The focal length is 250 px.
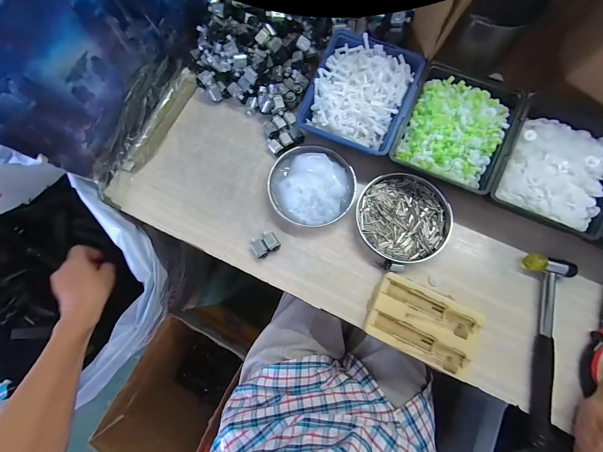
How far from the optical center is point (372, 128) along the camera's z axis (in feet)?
1.239

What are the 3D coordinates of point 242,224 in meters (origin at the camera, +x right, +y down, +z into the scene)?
(-0.092, -0.002, 0.397)

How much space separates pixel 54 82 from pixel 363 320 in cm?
48.2

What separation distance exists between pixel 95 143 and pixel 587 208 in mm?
684

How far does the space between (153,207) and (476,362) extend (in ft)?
1.689

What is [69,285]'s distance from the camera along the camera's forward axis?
1.215 ft

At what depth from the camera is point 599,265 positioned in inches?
13.91

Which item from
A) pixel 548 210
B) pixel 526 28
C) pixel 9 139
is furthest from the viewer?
pixel 526 28

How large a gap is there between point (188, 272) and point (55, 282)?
305 mm

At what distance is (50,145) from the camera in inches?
12.35

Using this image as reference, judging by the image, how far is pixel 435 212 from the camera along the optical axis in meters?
0.386

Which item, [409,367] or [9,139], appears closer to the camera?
[9,139]

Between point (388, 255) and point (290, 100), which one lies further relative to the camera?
point (290, 100)

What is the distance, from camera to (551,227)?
0.355 meters

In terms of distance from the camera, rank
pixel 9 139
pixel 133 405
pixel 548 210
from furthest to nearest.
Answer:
1. pixel 133 405
2. pixel 548 210
3. pixel 9 139

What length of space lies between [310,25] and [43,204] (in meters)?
0.595

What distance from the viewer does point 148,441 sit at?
63.9cm

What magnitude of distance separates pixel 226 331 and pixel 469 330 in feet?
1.955

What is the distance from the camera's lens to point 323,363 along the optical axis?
1.417 ft

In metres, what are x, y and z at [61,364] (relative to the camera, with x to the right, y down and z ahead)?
(-0.290, 0.167, 0.308)

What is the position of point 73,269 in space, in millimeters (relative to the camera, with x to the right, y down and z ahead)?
(-341, 65, 380)

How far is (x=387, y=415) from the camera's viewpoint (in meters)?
0.383
